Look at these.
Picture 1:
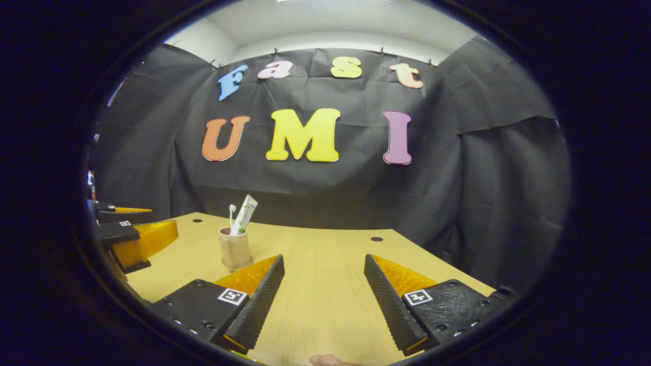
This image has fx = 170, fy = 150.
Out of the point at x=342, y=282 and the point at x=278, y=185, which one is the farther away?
That's the point at x=278, y=185.

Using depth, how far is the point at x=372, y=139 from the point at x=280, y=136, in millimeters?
Around 434 mm, point to point.

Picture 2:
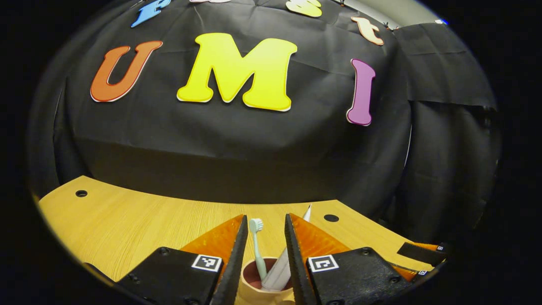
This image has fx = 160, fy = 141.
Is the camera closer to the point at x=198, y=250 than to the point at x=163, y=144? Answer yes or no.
yes

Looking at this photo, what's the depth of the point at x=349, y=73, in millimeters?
Roughly 477 mm.

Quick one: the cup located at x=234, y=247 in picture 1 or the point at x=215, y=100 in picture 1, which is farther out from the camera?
I'd go with the point at x=215, y=100 in picture 1.

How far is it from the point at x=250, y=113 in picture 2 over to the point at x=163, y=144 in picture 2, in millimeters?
It comes to 263 mm.

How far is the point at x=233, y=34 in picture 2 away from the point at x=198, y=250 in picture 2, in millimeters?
About 599 mm, straight-line.

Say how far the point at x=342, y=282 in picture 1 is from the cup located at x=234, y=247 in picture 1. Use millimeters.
approx 261 mm

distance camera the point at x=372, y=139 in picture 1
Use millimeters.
It's roughly 701 mm from the lens.

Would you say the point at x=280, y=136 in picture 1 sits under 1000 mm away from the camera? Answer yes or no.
yes

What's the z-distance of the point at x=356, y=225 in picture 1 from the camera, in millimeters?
Maybe 739 mm.

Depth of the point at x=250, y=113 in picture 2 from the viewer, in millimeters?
That's 433 mm.

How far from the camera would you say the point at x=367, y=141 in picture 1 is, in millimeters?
Somewhere near 703 mm.

